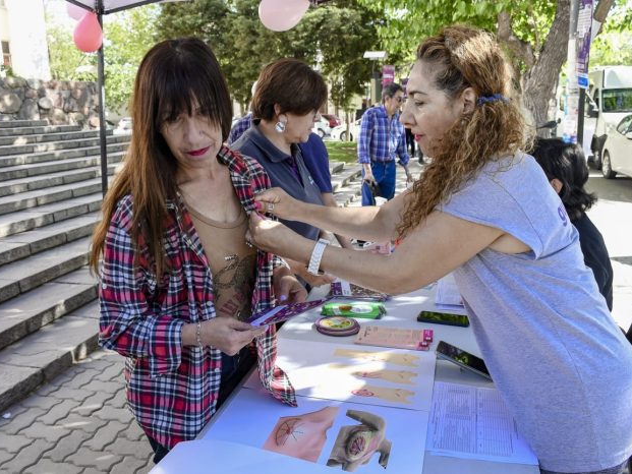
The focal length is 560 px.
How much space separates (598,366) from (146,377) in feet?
3.66

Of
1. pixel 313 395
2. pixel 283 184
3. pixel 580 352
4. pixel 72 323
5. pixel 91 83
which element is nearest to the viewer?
pixel 580 352

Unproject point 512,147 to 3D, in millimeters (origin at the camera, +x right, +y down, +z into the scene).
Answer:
(464, -211, 1331)

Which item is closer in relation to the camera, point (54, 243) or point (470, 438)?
point (470, 438)

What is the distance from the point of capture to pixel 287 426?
1.51 metres

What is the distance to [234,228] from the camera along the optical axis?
160 cm

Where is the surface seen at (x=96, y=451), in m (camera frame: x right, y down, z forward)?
(-1.20, 1.17, 3.05)

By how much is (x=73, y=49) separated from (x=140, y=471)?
35.2m

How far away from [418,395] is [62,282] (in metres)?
4.15

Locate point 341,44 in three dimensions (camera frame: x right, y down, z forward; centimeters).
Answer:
(91, -692, 2016)

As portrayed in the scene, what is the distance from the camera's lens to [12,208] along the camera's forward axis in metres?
5.97

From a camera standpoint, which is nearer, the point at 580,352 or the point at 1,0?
the point at 580,352

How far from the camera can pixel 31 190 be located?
6901mm

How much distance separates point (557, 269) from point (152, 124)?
40.0 inches

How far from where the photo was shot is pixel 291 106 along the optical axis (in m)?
2.74

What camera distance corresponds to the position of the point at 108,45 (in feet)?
107

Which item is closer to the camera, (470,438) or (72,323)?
(470,438)

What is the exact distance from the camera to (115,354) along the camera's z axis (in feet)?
13.9

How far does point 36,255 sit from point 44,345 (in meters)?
1.52

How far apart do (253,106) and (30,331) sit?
2634mm

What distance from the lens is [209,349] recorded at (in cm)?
150

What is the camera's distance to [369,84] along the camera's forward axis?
2114 centimetres

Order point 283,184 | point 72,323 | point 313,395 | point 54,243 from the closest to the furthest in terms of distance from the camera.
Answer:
point 313,395
point 283,184
point 72,323
point 54,243
